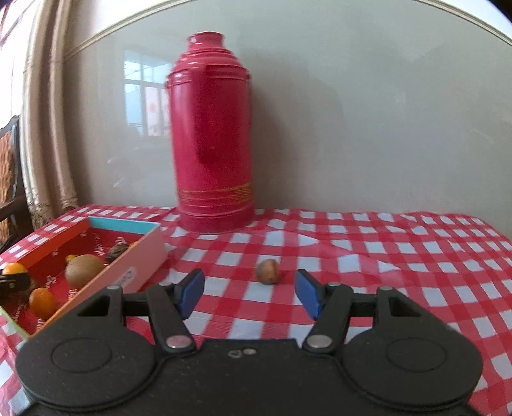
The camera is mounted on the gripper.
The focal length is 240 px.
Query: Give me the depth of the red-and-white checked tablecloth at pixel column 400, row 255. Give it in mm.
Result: 303
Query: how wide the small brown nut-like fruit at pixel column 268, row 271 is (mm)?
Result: 29
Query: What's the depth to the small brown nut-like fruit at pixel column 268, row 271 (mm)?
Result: 267
